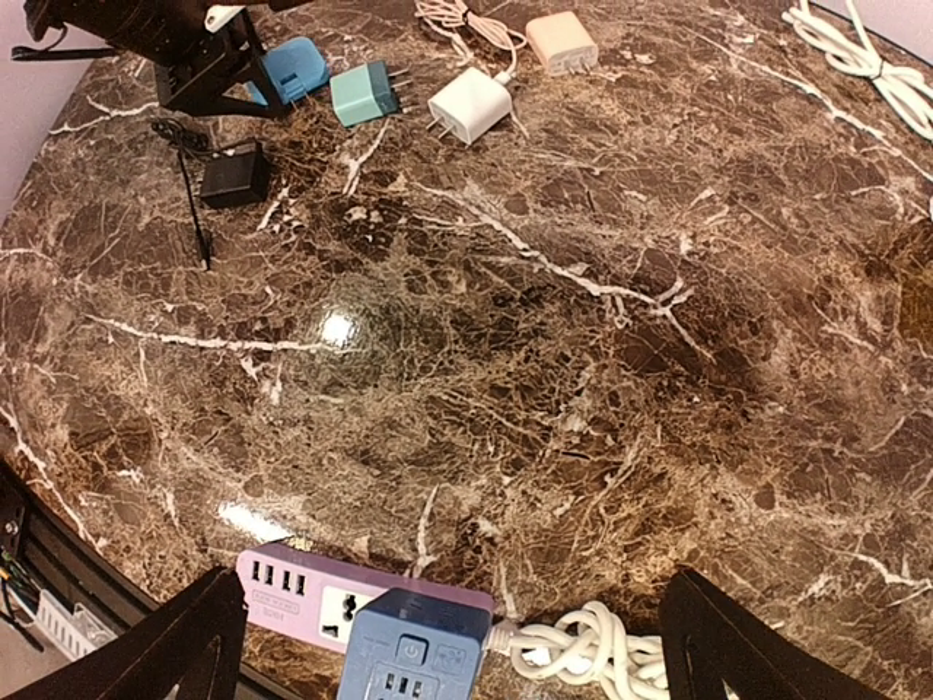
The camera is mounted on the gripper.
[request] If the arms must not cross, with one working from the image's left and the other from its right, which object goes to the right arm, the black adapter at 238,175 or the plug at 561,43?
[reply] The plug.
[request] Judged from the camera's view, is the sentence 'the plug at 561,43 is not on the gripper's left' false or true?
[reply] True.
[request] Splitting the picture with one vertical line so the white charger at 474,101 and the black adapter at 238,175 land on different sides, which side gets the white charger at 474,101: right or left?
[reply] Right.
